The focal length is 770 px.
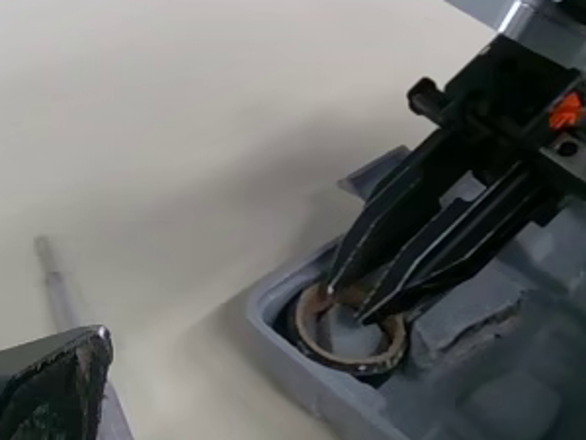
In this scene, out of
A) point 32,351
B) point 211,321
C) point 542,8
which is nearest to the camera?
point 32,351

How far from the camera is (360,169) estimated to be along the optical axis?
317 millimetres

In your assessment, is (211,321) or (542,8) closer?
(542,8)

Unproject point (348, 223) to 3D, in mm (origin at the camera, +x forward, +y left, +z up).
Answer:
(305, -22, -2)

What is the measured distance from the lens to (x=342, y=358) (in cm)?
23.8

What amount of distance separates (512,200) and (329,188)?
96 millimetres

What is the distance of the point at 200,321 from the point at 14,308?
6.0 centimetres

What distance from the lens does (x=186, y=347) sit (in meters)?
0.244

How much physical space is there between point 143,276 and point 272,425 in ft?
0.241

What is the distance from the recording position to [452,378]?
0.797 ft

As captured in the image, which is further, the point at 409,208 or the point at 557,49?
the point at 409,208

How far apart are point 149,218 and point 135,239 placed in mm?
14

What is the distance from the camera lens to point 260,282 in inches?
9.94

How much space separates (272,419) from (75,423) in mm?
147

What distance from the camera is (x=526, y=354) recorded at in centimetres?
25.8

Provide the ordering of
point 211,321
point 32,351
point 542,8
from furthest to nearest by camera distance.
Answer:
point 211,321 > point 542,8 > point 32,351

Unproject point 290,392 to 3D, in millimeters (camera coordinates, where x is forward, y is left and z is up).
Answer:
(237, 1, -54)

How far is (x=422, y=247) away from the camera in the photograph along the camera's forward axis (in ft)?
0.814

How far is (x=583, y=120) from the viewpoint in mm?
233

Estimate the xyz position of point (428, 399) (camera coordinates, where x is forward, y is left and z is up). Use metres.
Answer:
(0.234, -0.042, -0.056)

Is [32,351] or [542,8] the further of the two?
[542,8]

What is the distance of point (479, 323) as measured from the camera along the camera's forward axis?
26.4 centimetres

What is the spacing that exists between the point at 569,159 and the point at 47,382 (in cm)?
18.5
